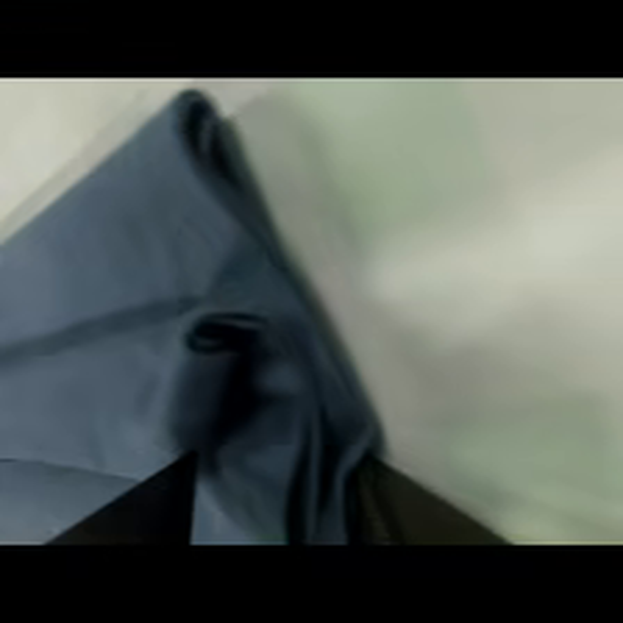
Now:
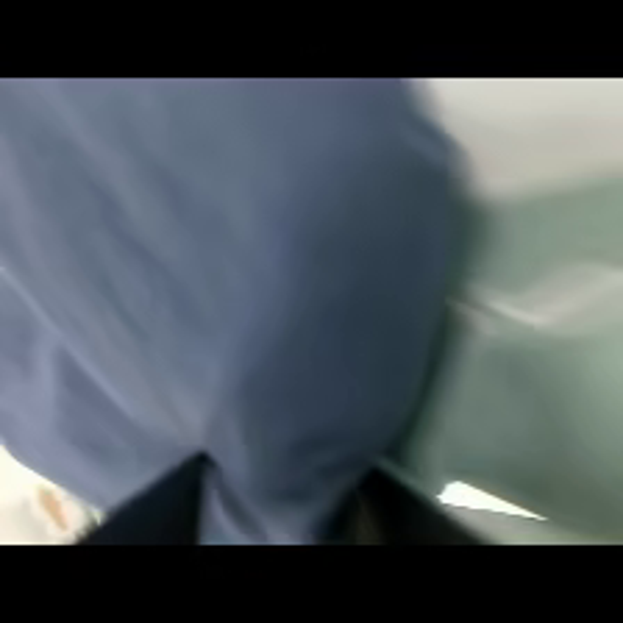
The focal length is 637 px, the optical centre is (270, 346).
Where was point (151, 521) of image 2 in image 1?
on the gripper
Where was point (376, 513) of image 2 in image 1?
on the gripper
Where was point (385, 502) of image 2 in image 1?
on the gripper
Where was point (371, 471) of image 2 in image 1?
on the gripper
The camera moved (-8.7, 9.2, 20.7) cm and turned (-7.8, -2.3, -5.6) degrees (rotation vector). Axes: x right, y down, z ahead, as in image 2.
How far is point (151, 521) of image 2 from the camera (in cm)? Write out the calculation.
Same point in image 1: it moves with the camera, so can't triangulate
Estimated depth ≈ 14.1 cm
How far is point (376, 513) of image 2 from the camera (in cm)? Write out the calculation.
Same point in image 1: it moves with the camera, so can't triangulate
Estimated depth ≈ 15.9 cm
